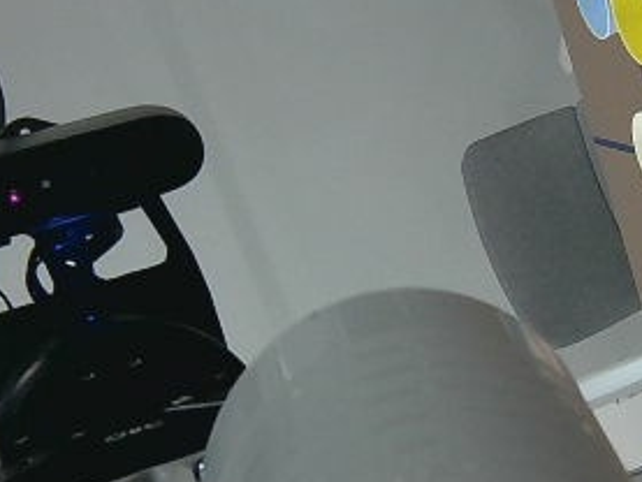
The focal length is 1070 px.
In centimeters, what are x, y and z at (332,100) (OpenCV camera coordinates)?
(2.6, -28.9, 225.2)

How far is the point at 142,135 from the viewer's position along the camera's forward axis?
291mm

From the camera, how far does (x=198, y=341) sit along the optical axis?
283 millimetres

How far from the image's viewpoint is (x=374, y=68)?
223.9cm

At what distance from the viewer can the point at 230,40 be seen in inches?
87.58

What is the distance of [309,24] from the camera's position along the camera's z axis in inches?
87.31

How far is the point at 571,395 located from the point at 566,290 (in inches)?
73.15

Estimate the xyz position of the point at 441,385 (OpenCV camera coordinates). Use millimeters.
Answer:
(15, 19, 136)

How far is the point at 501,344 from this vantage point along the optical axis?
0.148m

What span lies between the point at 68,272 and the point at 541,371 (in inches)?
7.27

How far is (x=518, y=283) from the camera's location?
1991 millimetres

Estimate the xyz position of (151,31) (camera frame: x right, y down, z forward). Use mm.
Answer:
(-337, -419, 2221)

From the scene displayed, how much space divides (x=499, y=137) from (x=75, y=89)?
873mm

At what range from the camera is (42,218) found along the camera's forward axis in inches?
11.25

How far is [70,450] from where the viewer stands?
245 mm
